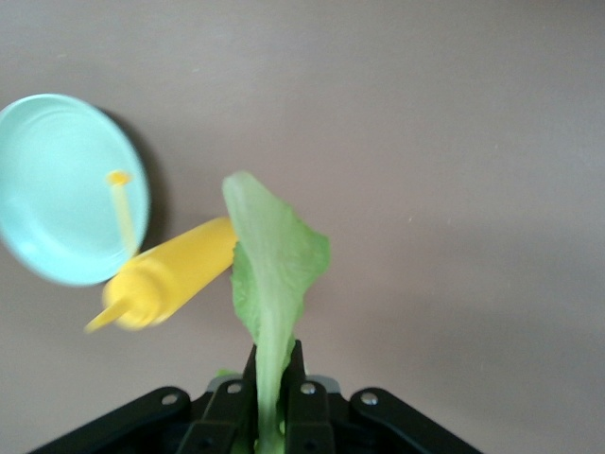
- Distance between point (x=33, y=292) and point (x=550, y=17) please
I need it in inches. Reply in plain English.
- As the crow flies, point (x=33, y=292) to point (x=550, y=17) is 23.7in.
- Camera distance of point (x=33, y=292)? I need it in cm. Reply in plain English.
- The estimated depth of point (x=33, y=292) from the camera is 45.2cm.
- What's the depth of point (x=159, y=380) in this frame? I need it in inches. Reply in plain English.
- The estimated depth of point (x=159, y=380) from the camera is 17.4in.
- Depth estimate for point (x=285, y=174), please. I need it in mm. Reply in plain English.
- Point (x=285, y=174) has a depth from the camera of 344mm.
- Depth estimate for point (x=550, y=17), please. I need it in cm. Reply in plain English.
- The camera sees point (x=550, y=17) at a depth of 27.2cm.
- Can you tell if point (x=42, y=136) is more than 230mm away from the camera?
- yep
